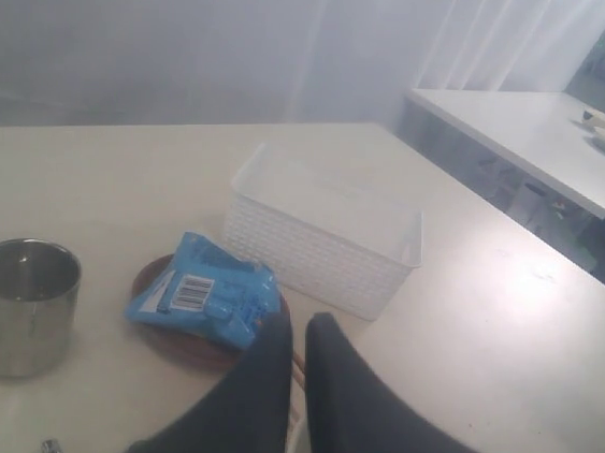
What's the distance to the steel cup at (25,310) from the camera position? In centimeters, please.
approximately 35.3 centimeters
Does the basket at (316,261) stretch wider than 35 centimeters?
no
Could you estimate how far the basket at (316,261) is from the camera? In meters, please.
approximately 0.555 meters
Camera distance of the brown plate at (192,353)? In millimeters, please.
approximately 445 millimeters
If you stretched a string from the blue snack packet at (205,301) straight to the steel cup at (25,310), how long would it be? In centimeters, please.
approximately 13.7 centimeters
